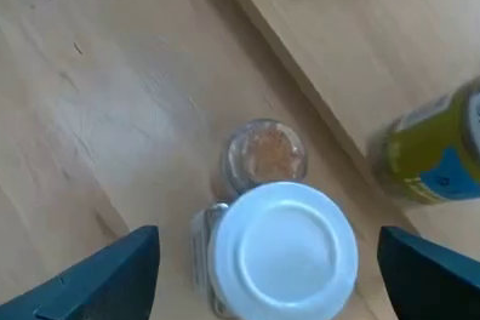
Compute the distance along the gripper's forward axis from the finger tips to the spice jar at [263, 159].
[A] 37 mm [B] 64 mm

[B] 64 mm

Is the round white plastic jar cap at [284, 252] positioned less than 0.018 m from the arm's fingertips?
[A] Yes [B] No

[A] Yes

